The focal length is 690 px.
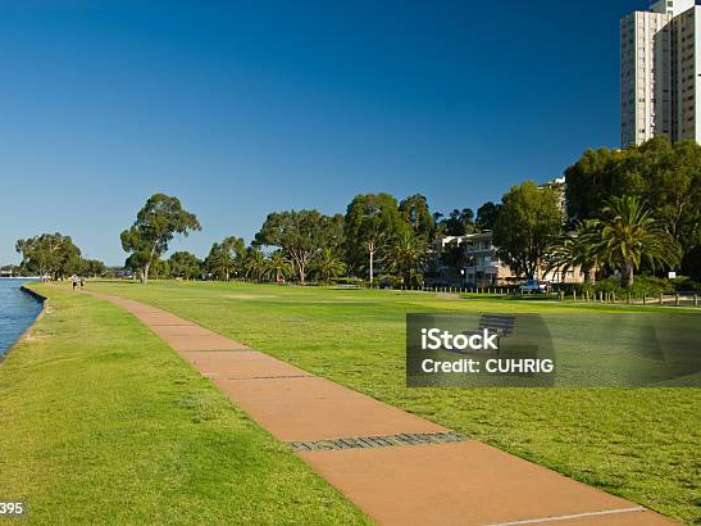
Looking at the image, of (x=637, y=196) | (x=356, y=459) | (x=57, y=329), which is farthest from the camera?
(x=637, y=196)

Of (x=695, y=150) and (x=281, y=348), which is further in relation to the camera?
(x=695, y=150)

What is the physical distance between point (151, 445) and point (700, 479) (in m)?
5.17

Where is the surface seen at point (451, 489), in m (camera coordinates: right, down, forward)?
(0.83, 1.86, 5.71)

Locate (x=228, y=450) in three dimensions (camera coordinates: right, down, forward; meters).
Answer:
(-1.20, 1.86, 6.84)

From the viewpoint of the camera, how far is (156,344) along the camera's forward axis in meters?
17.4

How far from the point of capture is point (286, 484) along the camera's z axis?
5771 mm

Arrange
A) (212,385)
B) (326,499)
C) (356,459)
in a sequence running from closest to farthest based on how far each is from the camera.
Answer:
1. (326,499)
2. (356,459)
3. (212,385)

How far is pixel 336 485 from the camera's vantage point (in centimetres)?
578

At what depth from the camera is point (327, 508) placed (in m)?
5.19

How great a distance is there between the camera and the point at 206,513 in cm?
508

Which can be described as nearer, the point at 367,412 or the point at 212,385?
the point at 367,412

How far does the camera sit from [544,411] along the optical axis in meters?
9.24

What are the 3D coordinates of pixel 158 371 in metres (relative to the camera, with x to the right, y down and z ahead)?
(-3.49, 1.97, 12.53)

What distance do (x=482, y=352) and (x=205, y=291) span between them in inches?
2302

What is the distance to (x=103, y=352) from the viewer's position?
1583cm

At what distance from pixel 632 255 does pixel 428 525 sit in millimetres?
54352

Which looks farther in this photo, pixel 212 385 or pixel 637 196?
pixel 637 196

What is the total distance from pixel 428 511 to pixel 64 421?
17.2 feet

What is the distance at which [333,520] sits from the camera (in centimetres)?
496

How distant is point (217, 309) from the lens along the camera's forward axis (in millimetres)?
34833

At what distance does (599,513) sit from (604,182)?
75.0 metres

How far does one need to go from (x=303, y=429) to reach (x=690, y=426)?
4.63m
